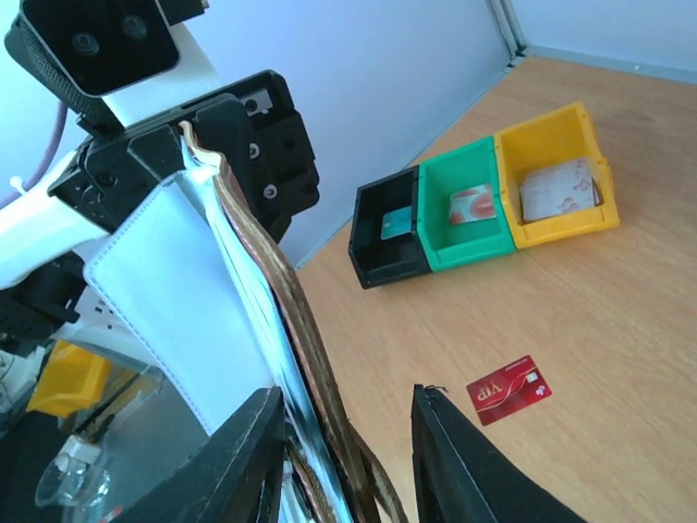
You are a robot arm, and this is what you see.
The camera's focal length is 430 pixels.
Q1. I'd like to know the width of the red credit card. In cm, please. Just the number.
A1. 4.8

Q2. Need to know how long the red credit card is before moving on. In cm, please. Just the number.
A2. 8.3

